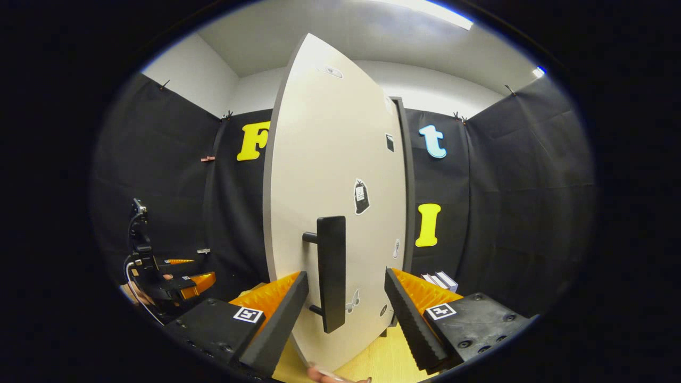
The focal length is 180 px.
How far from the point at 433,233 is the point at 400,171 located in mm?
714

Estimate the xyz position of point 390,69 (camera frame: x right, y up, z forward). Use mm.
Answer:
(421, 1237, 1043)

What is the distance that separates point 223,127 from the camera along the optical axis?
3.184 ft

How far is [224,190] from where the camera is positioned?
893 millimetres

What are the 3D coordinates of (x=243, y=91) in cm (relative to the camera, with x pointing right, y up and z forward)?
(-87.6, 105.2, 106.3)

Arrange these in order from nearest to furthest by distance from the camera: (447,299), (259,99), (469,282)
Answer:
(447,299), (469,282), (259,99)

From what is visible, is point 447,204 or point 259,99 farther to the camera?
point 259,99

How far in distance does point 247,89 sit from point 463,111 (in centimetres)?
182.7

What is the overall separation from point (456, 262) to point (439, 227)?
313 millimetres

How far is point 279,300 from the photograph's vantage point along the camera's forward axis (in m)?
0.09

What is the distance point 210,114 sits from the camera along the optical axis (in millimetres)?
864

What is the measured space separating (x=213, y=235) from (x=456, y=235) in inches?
59.94

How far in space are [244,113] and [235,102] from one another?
0.912 feet

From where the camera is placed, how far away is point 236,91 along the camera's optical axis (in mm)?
1068

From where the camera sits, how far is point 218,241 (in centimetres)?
83.7

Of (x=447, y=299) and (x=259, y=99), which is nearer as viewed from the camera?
(x=447, y=299)

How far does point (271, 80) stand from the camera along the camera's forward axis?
3.534 feet

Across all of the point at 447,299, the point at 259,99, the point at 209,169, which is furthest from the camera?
the point at 259,99

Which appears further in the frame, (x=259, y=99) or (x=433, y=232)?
(x=259, y=99)

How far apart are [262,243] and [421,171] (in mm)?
1017

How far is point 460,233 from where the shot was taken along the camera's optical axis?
2.756 ft

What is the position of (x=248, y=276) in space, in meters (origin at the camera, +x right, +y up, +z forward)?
(-0.569, -0.562, 0.825)

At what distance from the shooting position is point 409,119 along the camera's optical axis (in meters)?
0.93
